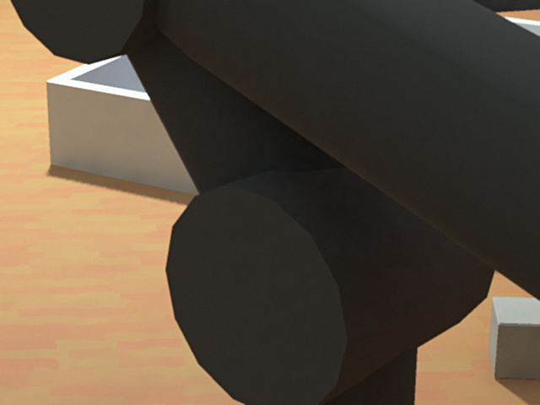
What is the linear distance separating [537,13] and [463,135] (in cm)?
127.0

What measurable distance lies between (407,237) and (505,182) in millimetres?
146

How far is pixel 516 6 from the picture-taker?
117.7 centimetres

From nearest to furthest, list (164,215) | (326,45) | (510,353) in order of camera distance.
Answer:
(326,45) < (510,353) < (164,215)

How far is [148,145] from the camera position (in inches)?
45.82

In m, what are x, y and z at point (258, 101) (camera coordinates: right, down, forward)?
(-0.005, -0.043, 0.600)

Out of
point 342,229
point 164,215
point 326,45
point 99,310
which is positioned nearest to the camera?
point 326,45

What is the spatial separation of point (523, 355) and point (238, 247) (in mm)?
309

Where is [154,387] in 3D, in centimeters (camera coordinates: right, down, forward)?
(-7.1, 11.4, 86.3)

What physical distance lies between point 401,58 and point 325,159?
120mm

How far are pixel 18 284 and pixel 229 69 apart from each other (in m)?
0.445

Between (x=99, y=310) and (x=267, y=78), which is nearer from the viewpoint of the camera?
(x=267, y=78)

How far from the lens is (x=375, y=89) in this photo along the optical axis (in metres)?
0.526

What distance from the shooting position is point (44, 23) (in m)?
0.668

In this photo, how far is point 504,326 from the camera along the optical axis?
86.2 cm

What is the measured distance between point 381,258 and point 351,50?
0.367 ft

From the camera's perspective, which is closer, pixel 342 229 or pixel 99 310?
pixel 342 229

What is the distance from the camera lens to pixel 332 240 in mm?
596

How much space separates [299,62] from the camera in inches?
21.85

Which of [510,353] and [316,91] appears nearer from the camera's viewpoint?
[316,91]

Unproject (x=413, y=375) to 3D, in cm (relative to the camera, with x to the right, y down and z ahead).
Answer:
(6.8, 8.3, 67.4)

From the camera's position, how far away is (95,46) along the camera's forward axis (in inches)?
25.52

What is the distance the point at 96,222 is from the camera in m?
1.102
